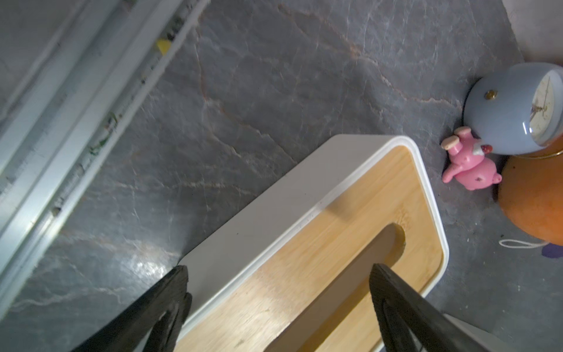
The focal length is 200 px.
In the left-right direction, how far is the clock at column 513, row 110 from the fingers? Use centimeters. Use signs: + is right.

22.6

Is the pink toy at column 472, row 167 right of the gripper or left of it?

right

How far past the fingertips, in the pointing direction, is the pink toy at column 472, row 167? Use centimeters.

12.8

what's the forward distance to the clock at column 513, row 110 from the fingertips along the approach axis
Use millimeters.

132

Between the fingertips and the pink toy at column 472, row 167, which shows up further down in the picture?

the fingertips

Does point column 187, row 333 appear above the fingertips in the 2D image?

no

